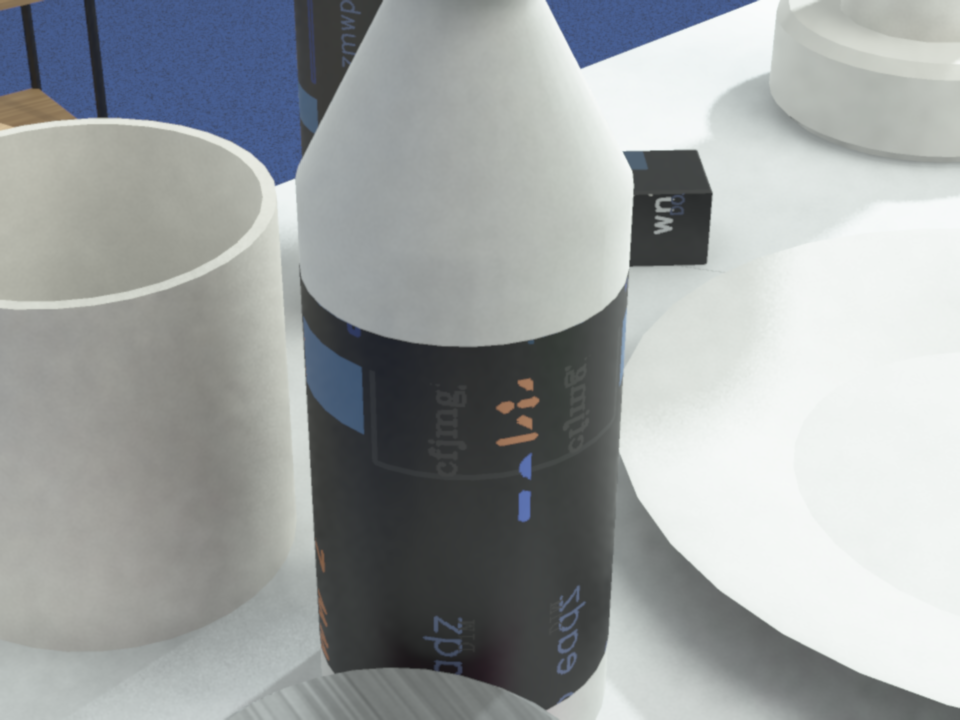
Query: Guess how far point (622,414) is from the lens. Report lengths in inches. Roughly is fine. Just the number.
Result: 18
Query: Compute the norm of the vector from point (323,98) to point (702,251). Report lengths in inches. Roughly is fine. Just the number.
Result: 5
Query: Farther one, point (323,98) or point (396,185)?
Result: point (323,98)
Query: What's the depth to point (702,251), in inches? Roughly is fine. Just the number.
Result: 21
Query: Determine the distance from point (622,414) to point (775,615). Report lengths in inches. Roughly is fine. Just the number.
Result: 3
